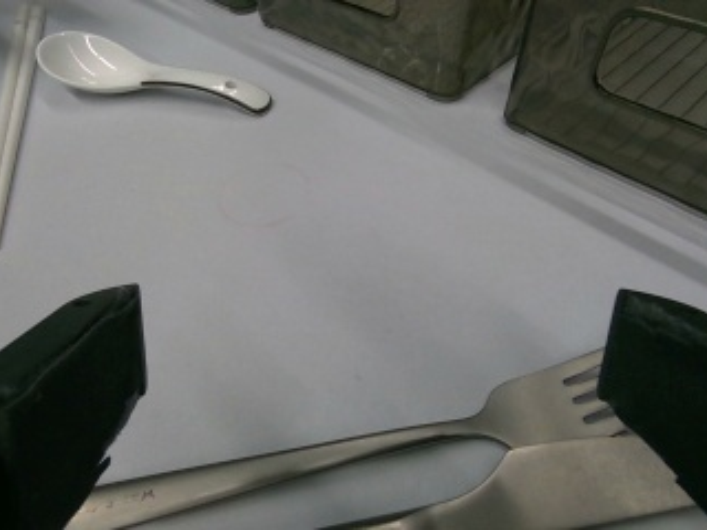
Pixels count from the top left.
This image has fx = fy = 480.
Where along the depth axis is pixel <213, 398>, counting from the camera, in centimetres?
14.7 cm
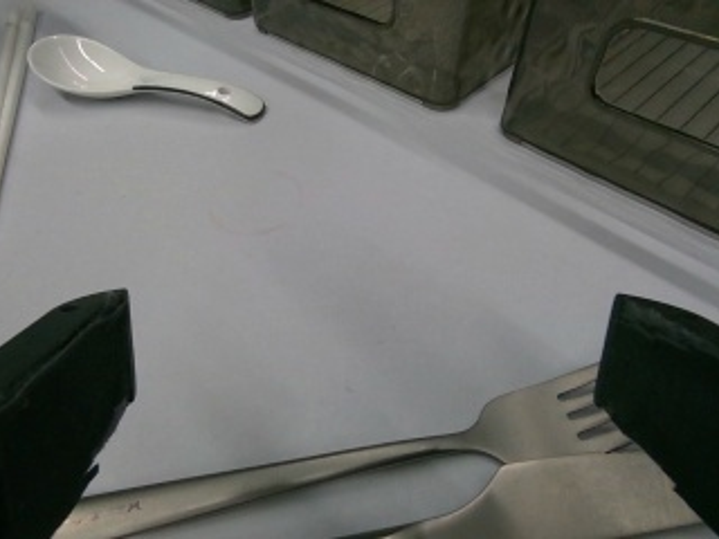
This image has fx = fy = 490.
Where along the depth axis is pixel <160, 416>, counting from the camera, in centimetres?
14.4 cm
